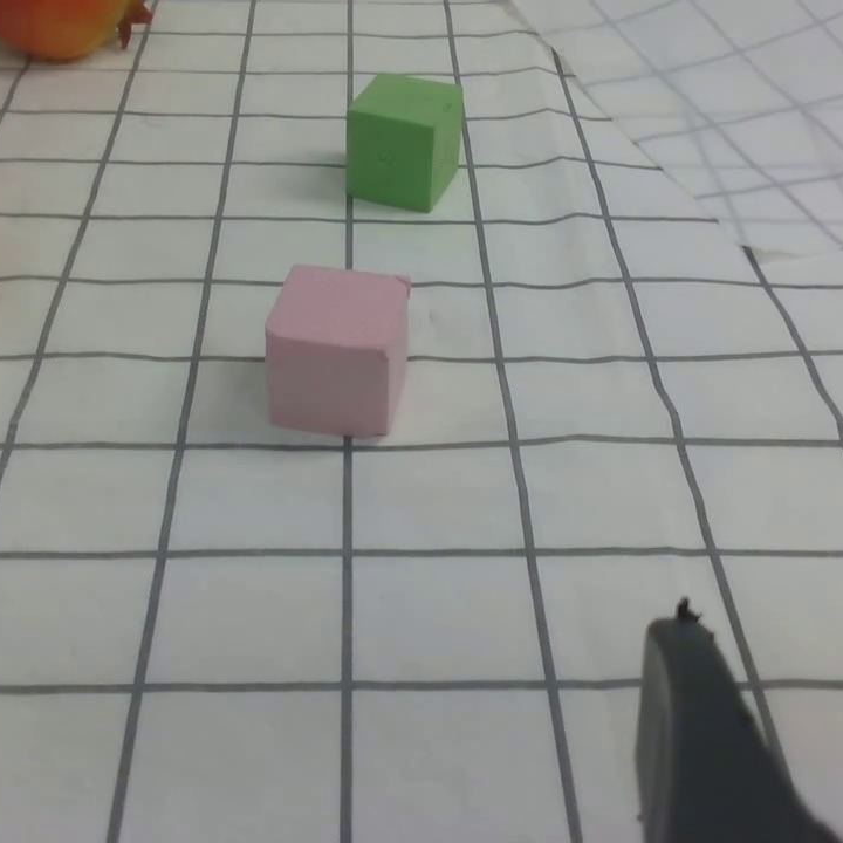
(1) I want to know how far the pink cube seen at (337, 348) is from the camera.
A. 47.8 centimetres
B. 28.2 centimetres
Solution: B
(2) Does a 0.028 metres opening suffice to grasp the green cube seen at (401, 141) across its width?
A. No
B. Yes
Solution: A
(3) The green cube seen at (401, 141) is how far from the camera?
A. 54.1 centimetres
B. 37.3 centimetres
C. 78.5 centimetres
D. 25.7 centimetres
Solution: B
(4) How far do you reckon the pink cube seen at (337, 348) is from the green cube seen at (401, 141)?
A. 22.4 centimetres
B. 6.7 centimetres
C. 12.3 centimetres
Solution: C
